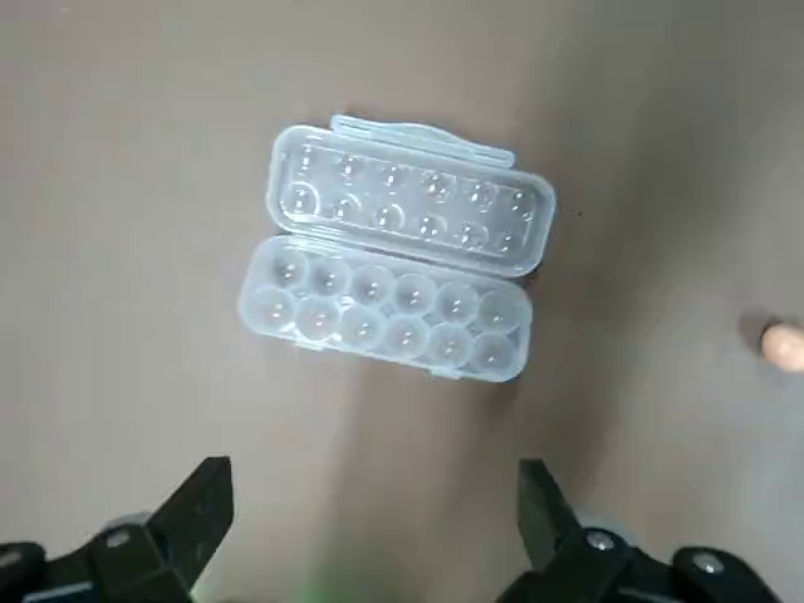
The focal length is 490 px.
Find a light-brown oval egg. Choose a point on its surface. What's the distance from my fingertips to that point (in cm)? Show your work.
Where the fingertips would meet: at (378, 466), depth ≈ 15.6 cm
Light-brown oval egg: at (783, 339), depth ≈ 54.3 cm
Forward = object depth − fingertip depth = 54.3 − 15.6 = 38.7 cm
Right of the fingertips ≈ 43.5 cm
Down from the fingertips ≈ -1.5 cm
Total distance = √(forward² + right² + down²) = √(38.7² + 43.5² + (-1.5)²) = 58.2 cm
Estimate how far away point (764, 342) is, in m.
0.56
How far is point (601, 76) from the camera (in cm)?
50.1
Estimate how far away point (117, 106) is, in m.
0.52
